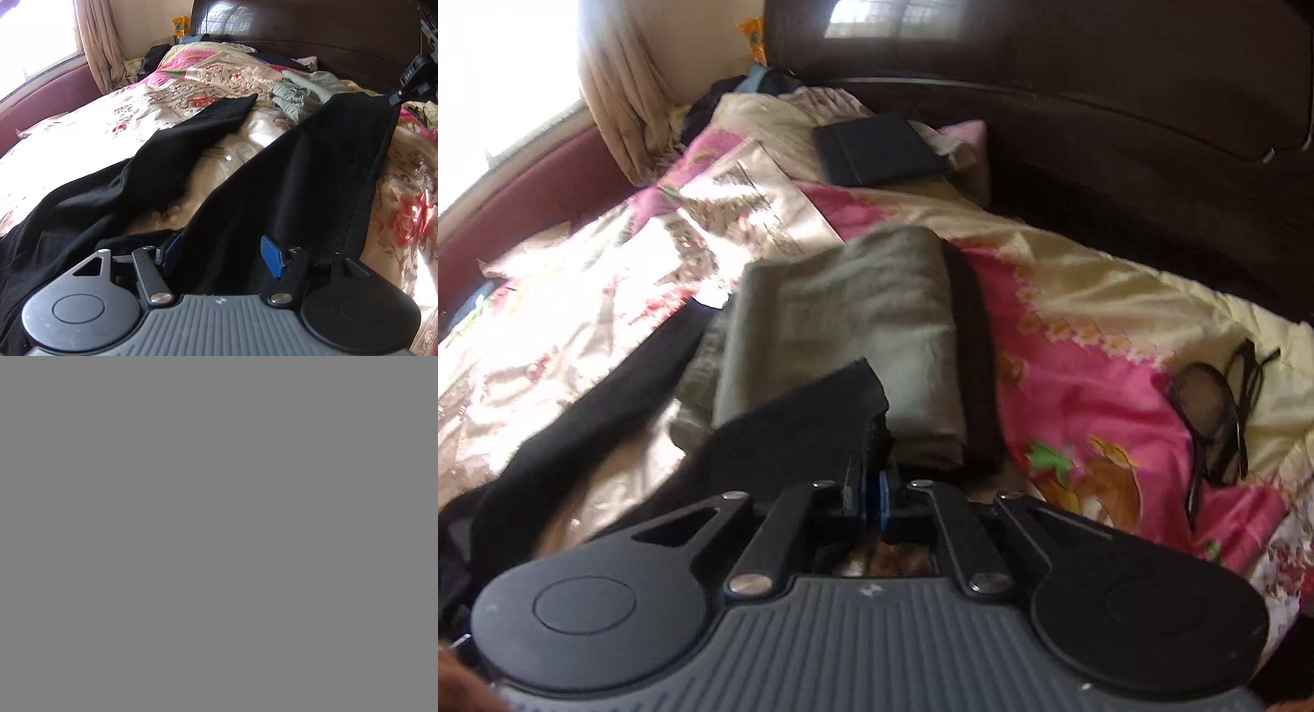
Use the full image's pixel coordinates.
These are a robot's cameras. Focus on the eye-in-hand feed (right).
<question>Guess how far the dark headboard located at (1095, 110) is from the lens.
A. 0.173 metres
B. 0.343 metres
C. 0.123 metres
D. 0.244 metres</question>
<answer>B</answer>
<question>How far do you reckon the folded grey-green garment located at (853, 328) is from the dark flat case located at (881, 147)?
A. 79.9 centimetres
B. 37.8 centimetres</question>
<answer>B</answer>
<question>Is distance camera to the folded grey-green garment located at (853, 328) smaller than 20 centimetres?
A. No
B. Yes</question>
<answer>A</answer>
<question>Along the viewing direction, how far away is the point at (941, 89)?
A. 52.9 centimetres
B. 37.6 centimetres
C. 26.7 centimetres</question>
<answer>A</answer>
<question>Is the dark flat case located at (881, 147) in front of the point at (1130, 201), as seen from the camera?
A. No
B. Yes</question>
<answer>A</answer>
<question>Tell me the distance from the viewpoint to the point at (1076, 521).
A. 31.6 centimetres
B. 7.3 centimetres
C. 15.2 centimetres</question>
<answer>B</answer>
